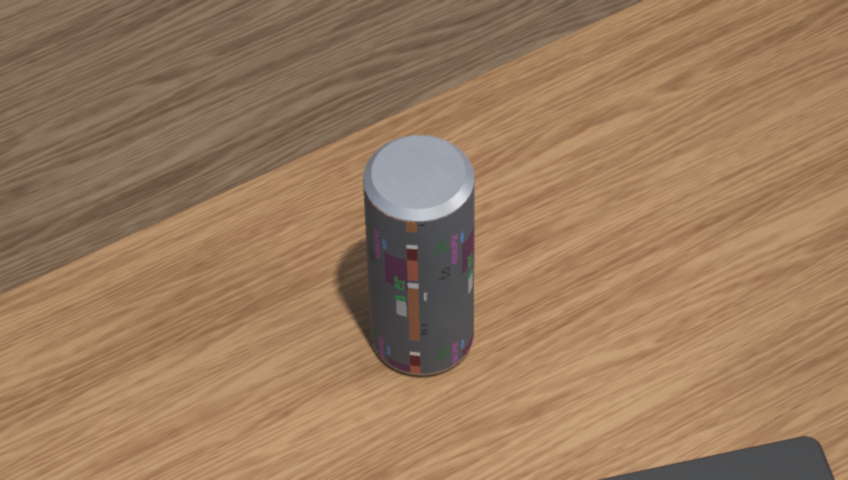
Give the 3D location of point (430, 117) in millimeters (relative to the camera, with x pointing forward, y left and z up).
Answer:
(1464, -4, 67)

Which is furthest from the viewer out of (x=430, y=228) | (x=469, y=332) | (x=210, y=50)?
(x=210, y=50)

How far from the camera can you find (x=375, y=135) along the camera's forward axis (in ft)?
4.779

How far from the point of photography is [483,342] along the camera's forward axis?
1.370 meters

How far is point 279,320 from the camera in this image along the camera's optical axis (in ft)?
4.529

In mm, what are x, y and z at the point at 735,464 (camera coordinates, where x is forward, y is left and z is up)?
(1308, -153, -110)

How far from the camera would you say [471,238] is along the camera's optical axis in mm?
1294

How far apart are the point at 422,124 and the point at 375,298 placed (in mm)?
168

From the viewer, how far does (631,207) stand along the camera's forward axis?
1.423m

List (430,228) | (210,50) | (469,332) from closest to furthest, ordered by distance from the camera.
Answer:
(430,228) < (469,332) < (210,50)

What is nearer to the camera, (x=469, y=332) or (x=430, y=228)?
(x=430, y=228)

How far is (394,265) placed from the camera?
1286mm

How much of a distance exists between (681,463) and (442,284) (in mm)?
147

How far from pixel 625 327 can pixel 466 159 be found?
155mm

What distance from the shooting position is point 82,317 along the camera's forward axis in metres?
1.383

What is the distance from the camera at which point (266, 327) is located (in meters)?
1.378

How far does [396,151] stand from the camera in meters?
1.275

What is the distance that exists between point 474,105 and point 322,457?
0.799ft

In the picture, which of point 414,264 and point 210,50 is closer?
point 414,264

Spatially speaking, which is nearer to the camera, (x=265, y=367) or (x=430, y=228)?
(x=430, y=228)

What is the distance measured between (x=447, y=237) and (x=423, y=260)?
18 millimetres

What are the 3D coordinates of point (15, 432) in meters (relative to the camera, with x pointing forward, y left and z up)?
(1.340, 0.205, -0.097)

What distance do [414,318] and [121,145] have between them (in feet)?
3.640
